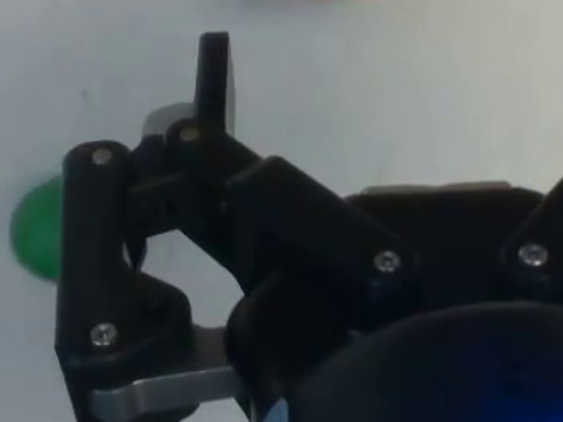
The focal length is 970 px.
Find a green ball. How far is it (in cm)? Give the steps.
Pixel: (34, 233)
Edge pixels: (34, 273), (37, 186)
Span in pixels = sqrt((37 - 34)^2 + (273 - 186)^2) = 87 px
Real span: about 3.7 cm
Depth = focal length * real span / span in pixels = 970 * 3.7 / 87 = 41.3 cm
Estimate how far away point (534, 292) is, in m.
0.131
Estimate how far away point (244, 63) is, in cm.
39.9
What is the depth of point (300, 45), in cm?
39.6
